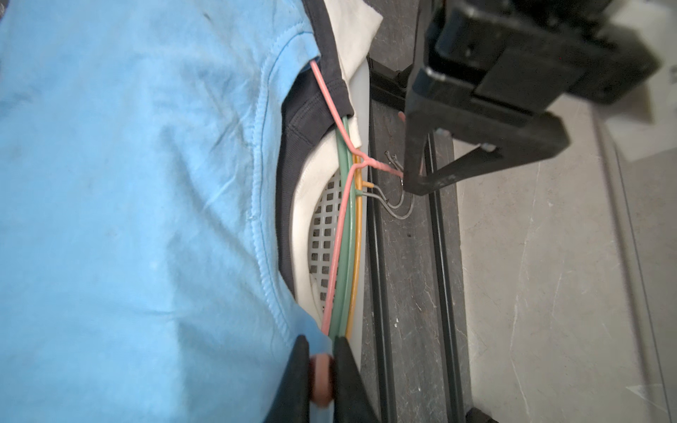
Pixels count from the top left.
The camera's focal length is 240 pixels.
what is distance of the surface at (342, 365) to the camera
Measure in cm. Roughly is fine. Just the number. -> 7
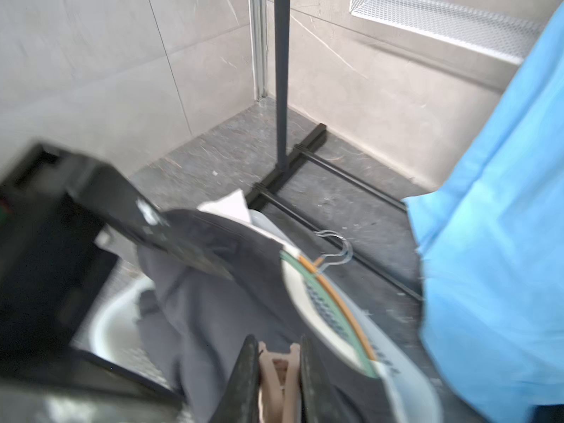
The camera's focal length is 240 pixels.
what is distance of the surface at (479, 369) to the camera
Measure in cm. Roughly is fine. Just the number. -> 35
